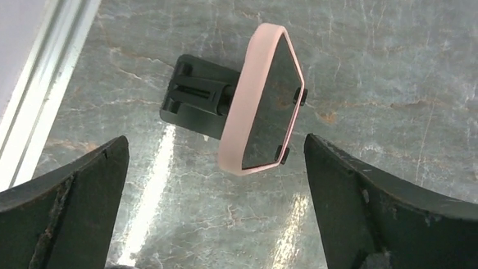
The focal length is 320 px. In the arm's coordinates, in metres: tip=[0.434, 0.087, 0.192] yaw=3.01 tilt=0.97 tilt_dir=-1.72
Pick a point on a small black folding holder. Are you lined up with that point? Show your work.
Small black folding holder: at (202, 86)
Where the gripper would land if it went straight down: (213, 138)
Offset right in the image ~ -0.010 m
Offset up in the image ~ 0.043 m
Image right, in the arm's axes = (cos(yaw), sin(yaw)) = (cos(3.01), sin(3.01)) = (-0.991, 0.131)
Image up, in the arm's axes = (-sin(yaw), cos(yaw)) = (-0.131, -0.991)
Move = offset right * image right + offset up * image up = -0.010 * (-0.991, 0.131) + 0.043 * (-0.131, -0.991) = (0.004, -0.044) m
New position = tip + move = (0.434, 0.087) + (0.004, -0.044) = (0.438, 0.043) m
Length of the move = sqrt(0.004**2 + (-0.044)**2) = 0.044 m
Lined up (within 0.02 m)? 0.044 >= 0.02, so no
